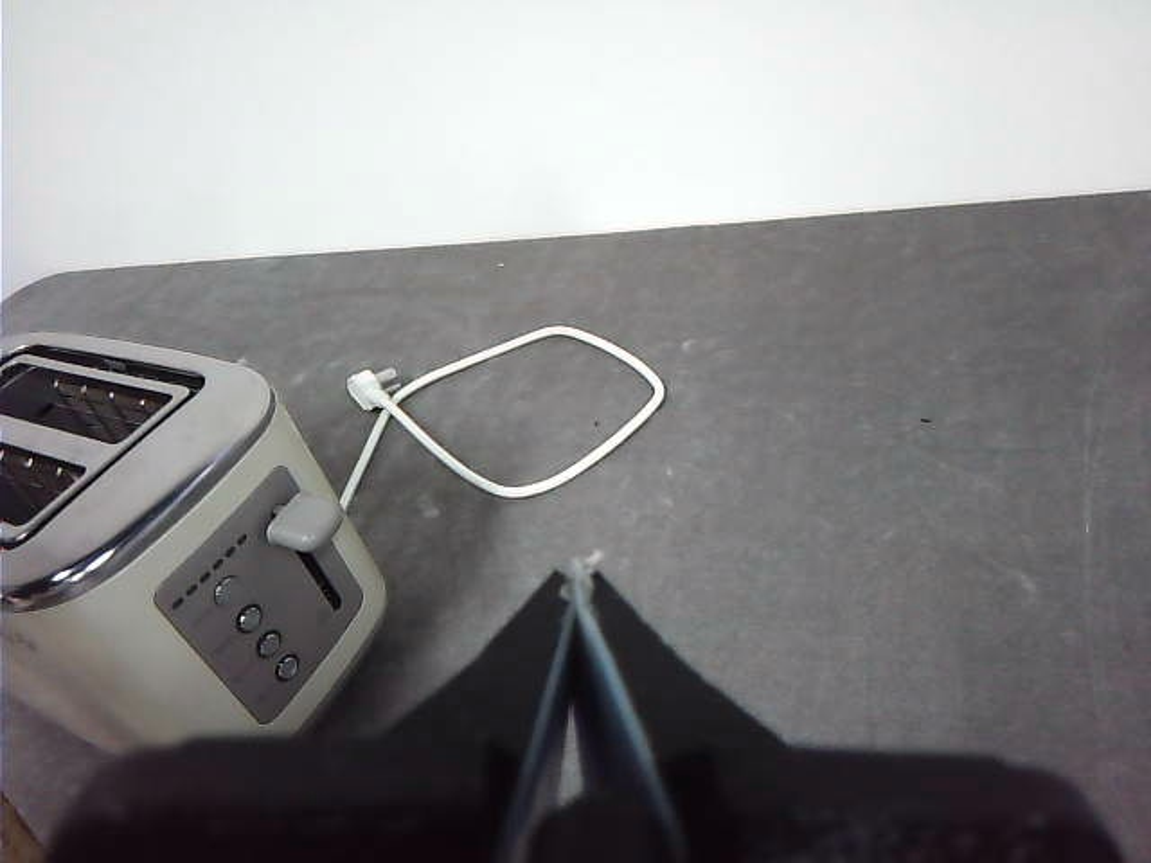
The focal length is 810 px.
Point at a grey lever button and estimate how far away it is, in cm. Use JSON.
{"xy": [306, 522], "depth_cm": 38.2}
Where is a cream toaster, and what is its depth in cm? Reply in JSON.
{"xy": [160, 542], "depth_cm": 33.9}
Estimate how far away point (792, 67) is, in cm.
68.0
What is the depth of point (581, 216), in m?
0.816
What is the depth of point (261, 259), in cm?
93.2
